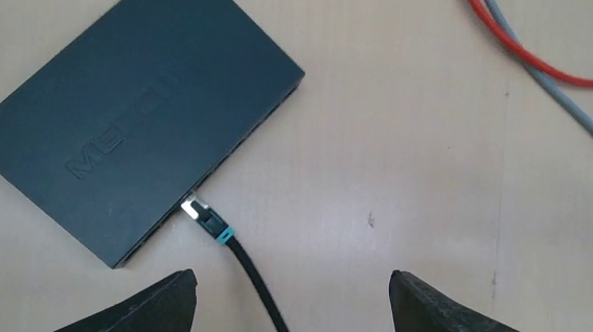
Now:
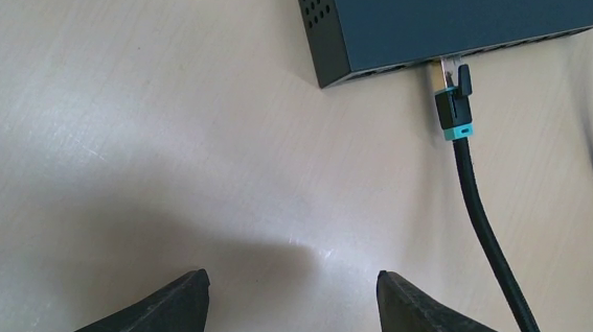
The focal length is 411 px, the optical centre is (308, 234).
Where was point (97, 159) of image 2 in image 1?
out of view
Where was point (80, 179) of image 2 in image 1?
out of view
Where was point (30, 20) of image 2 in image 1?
out of view
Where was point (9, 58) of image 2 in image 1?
out of view
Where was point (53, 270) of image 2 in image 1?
out of view
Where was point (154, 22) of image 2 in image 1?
out of view
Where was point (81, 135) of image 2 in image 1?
out of view
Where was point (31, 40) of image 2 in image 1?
out of view
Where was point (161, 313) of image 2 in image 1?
on the gripper
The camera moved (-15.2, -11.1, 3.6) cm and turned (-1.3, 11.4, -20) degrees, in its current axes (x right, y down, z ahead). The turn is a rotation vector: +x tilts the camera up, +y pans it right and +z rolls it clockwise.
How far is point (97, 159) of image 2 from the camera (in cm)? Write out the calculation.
In image 1: out of view, so can't triangulate
Depth by eye ≈ 13.5 cm
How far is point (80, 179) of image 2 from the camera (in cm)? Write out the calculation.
In image 1: out of view, so can't triangulate
Depth by eye ≈ 13.3 cm
